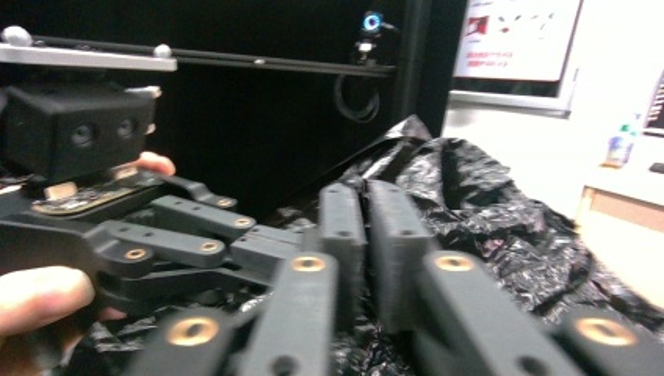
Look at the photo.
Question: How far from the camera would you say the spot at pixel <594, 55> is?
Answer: 1194 mm.

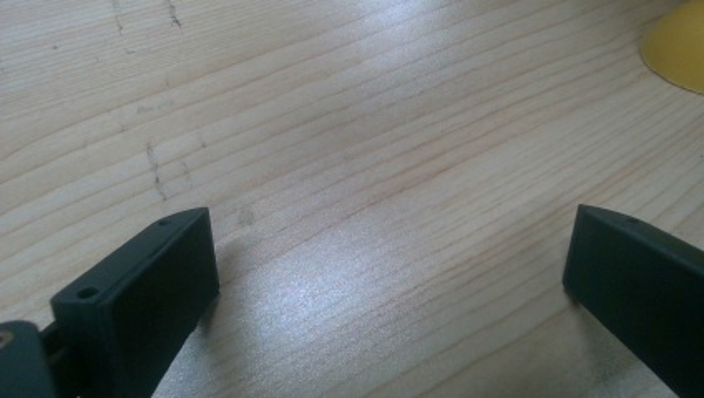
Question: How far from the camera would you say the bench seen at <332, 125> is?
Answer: 123 mm.

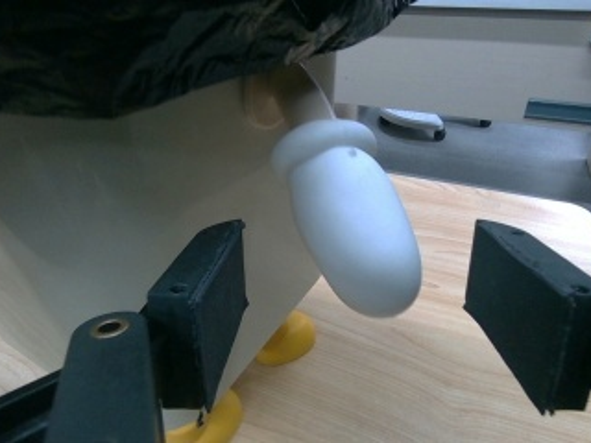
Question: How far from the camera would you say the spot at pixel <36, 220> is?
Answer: 119 mm.

